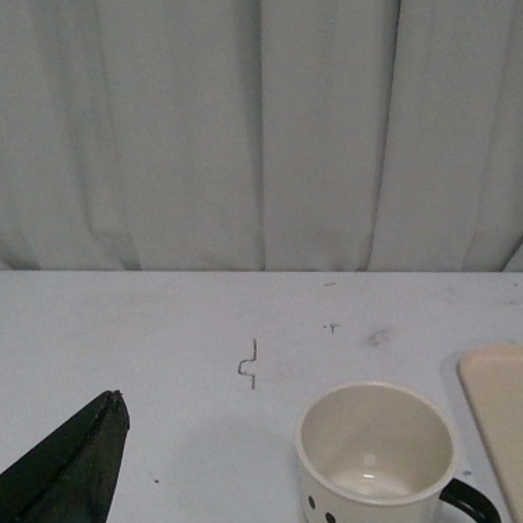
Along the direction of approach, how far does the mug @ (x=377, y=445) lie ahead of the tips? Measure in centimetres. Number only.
19.2
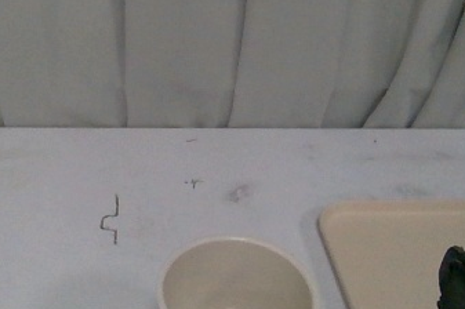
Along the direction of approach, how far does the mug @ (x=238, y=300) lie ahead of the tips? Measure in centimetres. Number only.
19.3
